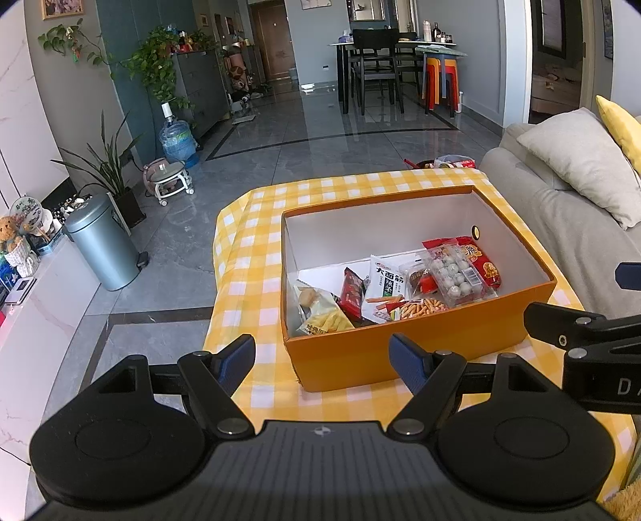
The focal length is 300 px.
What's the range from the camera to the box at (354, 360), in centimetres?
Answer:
28.0 cm.
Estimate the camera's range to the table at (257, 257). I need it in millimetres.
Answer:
522 mm.
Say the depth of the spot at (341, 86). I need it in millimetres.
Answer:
2771 mm.
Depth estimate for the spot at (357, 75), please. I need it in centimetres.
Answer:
252.3 cm.
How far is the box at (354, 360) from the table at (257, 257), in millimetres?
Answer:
303 mm.
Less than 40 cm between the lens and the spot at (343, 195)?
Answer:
No.
